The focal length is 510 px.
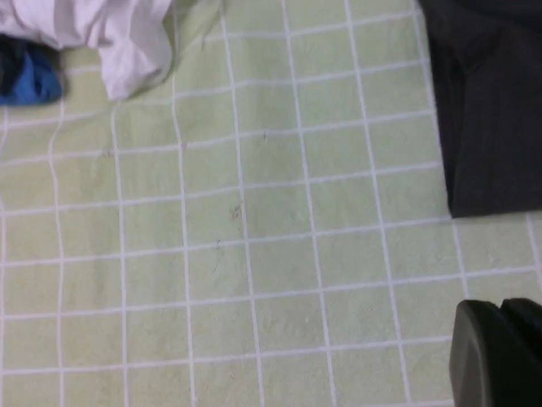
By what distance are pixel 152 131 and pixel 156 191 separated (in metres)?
0.046

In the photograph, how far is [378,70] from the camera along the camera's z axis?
0.371 metres

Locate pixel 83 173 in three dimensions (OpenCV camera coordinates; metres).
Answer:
(-0.140, -0.022, 0.390)

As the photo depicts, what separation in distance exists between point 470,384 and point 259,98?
11.71 inches

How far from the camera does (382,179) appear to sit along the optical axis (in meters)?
0.355

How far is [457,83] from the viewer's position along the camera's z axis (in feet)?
1.156

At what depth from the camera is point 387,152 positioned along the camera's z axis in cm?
35.8

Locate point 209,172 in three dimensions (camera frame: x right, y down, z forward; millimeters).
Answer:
(-45, -22, 375)

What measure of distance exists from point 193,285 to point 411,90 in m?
0.209

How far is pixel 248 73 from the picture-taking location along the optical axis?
1.227ft

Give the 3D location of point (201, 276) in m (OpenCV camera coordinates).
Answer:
(-0.049, 0.051, 0.362)

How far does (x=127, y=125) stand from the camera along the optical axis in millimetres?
393

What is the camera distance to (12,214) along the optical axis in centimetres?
39.7

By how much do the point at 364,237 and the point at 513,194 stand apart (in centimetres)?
10.2

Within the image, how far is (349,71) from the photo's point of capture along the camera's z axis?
1.228 feet

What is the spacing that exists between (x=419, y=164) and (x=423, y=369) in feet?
0.453

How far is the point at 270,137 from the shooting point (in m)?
0.367

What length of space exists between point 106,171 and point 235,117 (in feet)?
0.344
